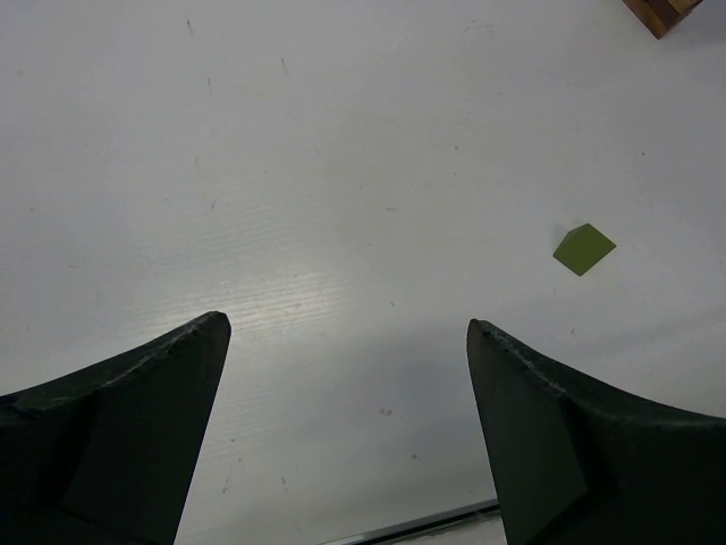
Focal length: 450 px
1. Say the depth of the spot at pixel (242, 209).
approximately 14.0 in
2. Depth comparison between the spot at pixel (262, 120) and the spot at pixel (483, 413): which is farther?
the spot at pixel (262, 120)
3. Please give distance of the spot at pixel (242, 209) from the spot at pixel (388, 165).
approximately 4.9 in
4. Say whether the spot at pixel (388, 165) is located less than 30 in from the camera that shot this.
yes
5. Estimate the distance from the camera to the spot at pixel (123, 16).
approximately 14.5 in
6. How far off is the spot at pixel (475, 489) from whoever took this picture?
approximately 13.4 in
7. what is distance between the spot at pixel (262, 120) and the spot at pixel (475, 489)
approximately 13.3 in
